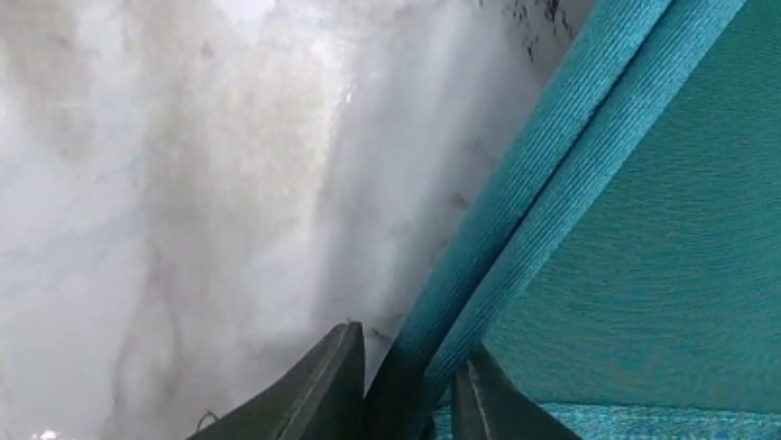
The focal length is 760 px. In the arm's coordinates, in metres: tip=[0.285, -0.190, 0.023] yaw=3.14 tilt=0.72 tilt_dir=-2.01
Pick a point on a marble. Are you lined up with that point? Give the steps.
Marble: pixel (177, 59)
Where the gripper would land if it went straight down: (397, 347)
Gap right in the image ≈ -0.036 m
Gap up in the image ≈ 0.055 m
Image right, in the arm's axes = (cos(yaw), sin(yaw)) = (cos(3.14), sin(3.14)) = (-1.000, 0.002)
Image up, in the arm's axes = (-sin(yaw), cos(yaw)) = (-0.002, -1.000)
Move = gap right × image right + gap up × image up = -0.036 × (-1.000, 0.002) + 0.055 × (-0.002, -1.000) = (0.036, -0.055) m
New position = tip + move = (0.285, -0.190) + (0.036, -0.055) = (0.321, -0.245) m
Distance to move = √(0.036² + (-0.055)²) = 0.066 m
Lined up (within 0.02 m)? 0.066 ≥ 0.02, so no
